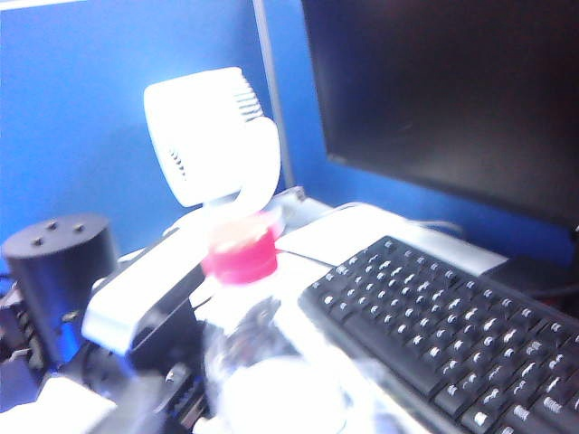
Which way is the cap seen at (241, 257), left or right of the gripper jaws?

Left

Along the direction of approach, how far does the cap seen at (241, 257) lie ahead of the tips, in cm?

6.9 centimeters

